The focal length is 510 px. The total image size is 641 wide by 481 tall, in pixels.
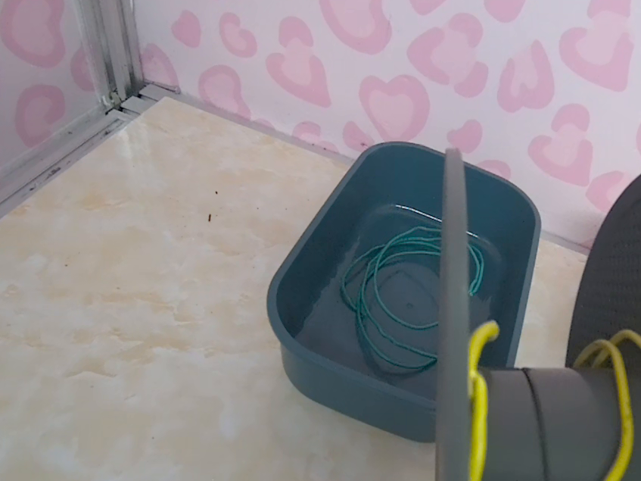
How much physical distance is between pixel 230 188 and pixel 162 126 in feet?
0.35

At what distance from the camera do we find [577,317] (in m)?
0.17

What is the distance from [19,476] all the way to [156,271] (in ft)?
0.51

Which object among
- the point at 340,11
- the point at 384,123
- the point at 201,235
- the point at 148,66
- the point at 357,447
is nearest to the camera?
the point at 357,447

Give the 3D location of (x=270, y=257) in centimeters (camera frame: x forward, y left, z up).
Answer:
(44.7, 3.7, -1.5)

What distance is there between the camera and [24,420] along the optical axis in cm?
34.2

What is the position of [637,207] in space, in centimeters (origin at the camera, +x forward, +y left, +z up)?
(13.6, -9.4, 1.0)

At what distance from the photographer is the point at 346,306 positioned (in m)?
0.41

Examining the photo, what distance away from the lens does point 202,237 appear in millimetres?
458

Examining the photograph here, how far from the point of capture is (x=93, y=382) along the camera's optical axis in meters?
0.36

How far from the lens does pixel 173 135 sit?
552mm

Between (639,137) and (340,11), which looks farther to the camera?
(340,11)

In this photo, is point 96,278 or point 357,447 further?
point 96,278

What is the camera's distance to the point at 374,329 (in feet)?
1.30

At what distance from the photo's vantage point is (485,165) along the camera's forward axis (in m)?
0.52

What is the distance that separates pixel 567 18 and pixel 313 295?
0.31 metres

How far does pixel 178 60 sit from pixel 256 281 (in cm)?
29.3

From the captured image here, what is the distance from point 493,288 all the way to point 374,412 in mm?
178

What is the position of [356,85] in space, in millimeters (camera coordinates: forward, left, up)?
(539, -42, 144)

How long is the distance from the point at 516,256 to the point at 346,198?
15.3cm

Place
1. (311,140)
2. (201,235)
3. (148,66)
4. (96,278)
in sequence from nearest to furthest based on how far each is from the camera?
1. (96,278)
2. (201,235)
3. (311,140)
4. (148,66)

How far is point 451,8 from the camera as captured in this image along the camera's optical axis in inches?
18.07
